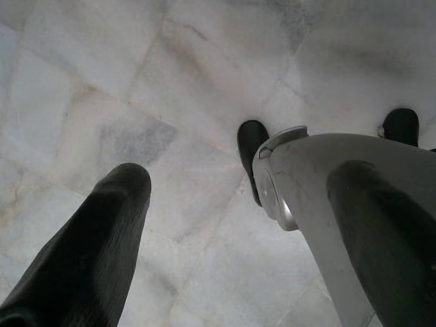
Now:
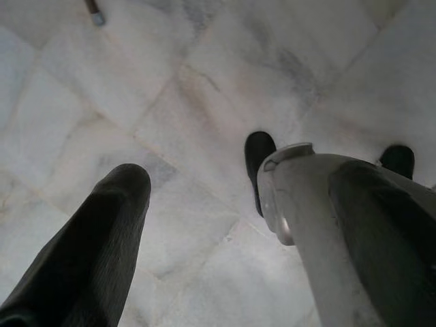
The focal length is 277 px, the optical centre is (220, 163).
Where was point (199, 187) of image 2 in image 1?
[203, 143]
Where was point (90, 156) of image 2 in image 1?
[90, 131]
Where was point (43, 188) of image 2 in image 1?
[50, 171]
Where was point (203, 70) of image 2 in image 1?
[186, 21]
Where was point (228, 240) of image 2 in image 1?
[241, 192]
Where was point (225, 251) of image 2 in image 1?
[239, 203]
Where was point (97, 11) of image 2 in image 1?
out of view
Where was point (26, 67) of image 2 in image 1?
[10, 52]
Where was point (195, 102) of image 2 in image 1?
[184, 56]
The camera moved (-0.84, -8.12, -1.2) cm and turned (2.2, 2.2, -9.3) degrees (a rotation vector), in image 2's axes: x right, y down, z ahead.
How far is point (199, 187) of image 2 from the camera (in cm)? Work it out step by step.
In image 1: (203, 143)
Lens distortion: small
Without the rotation = (203, 143) rotated by (-2.2, -2.2, 9.3) degrees = (195, 150)
Shift in y = 150 − 187 = -37 px
Pixels from centre = 150 − 163 = -13 px
Depth = (focal length × move down − pixels from centre × move ahead) / shift = (277 × (-8.12) − (-13) × (-1.2)) / (-37) = (-2249.24 − 15.6) / (-37) = -2264.84 / (-37) = 61.2 cm
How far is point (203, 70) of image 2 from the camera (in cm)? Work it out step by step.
In image 1: (186, 21)
Lens distortion: small
Without the rotation = (186, 21) rotated by (-2.2, -2.2, 9.3) degrees = (198, 29)
Shift in y = 29 − 70 = -41 px
Pixels from centre = 29 − 163 = -134 px
Depth = (focal length × move down − pixels from centre × move ahead) / shift = (277 × (-8.12) − (-134) × (-1.2)) / (-41) = (-2249.24 − 160.8) / (-41) = -2410.04 / (-41) = 58.8 cm
